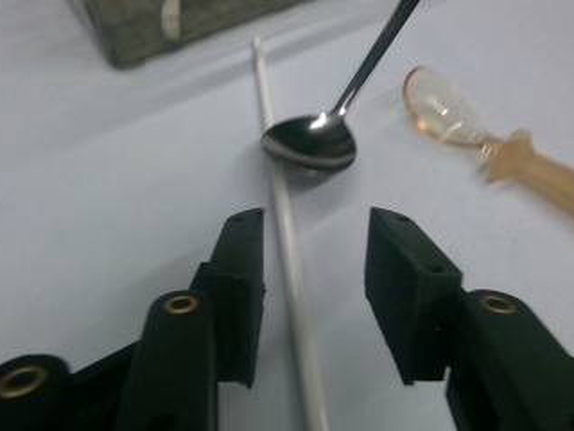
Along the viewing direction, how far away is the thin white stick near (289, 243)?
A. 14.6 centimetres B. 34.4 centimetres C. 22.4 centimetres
A.

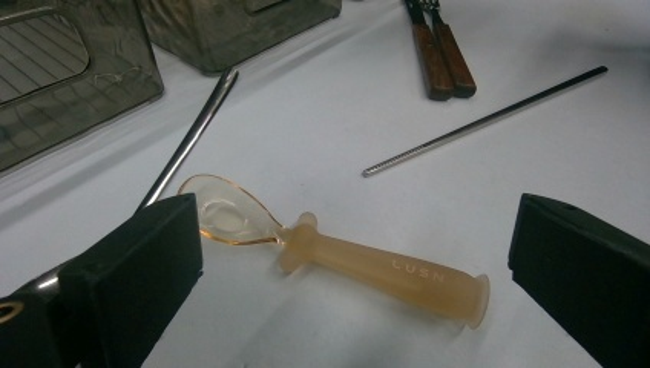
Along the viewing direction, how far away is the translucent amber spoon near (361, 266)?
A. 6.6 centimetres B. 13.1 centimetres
B.

